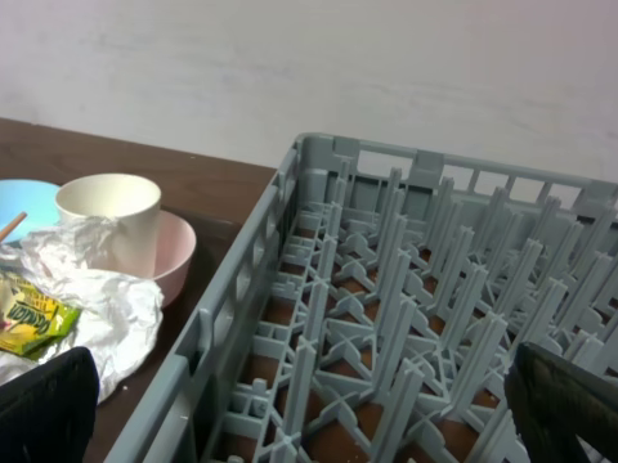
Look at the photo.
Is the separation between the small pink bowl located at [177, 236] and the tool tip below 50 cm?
Yep.
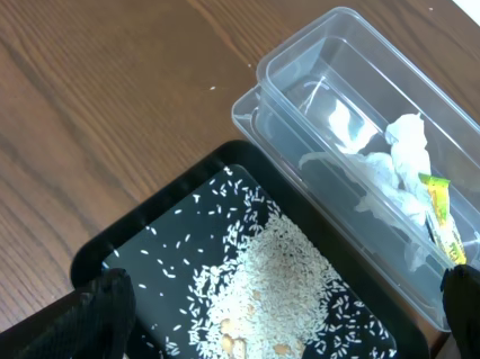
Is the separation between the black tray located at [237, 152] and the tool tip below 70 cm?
Yep.
